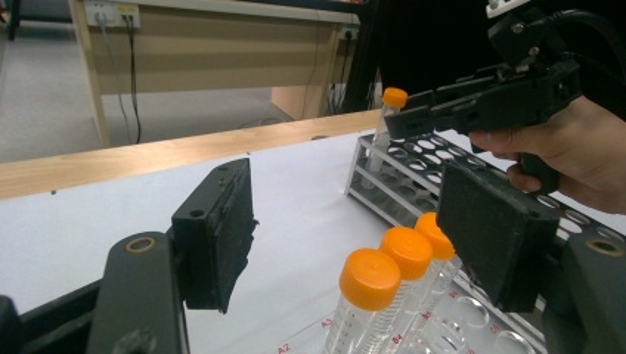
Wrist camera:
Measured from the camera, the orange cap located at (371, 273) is 0.11 meters away.
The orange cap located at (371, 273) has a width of 0.02 meters.
